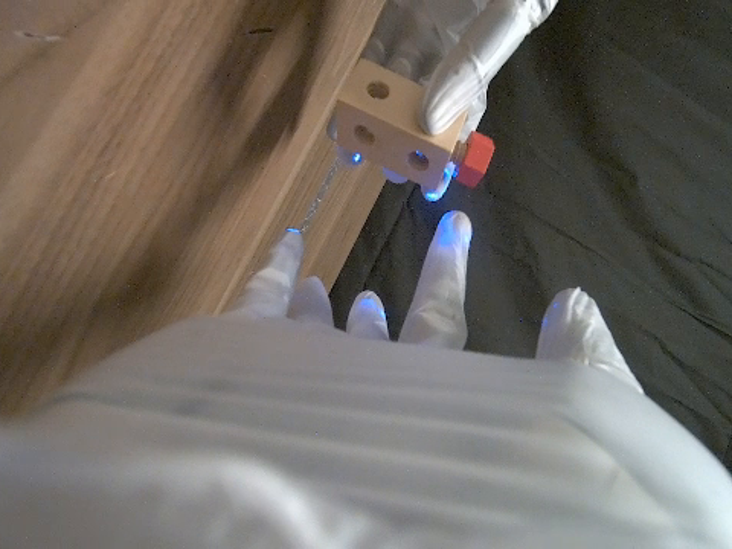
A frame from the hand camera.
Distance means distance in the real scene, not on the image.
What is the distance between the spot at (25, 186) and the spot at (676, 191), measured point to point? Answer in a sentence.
In the real scene, the spot at (25, 186) and the spot at (676, 191) are separated by 90.2 centimeters, point to point.
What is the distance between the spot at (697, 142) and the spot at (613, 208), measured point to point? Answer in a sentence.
In the real scene, the spot at (697, 142) and the spot at (613, 208) are separated by 22.1 centimeters, point to point.
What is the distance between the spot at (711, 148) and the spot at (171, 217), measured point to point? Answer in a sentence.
In the real scene, the spot at (711, 148) and the spot at (171, 217) are separated by 94.0 centimeters, point to point.
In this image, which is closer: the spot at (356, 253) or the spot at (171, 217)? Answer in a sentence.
Weighing the spot at (356, 253) against the spot at (171, 217) for camera distance, the nearer is the spot at (171, 217).
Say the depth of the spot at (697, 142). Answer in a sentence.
From the lens, the spot at (697, 142) is about 63.4 centimeters away.
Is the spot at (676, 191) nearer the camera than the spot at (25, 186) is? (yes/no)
No
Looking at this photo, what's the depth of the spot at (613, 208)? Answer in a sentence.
Looking through the camera, the spot at (613, 208) is about 63.2 centimeters away.
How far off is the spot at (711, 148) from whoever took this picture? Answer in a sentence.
From the lens, the spot at (711, 148) is about 63.1 centimeters away.
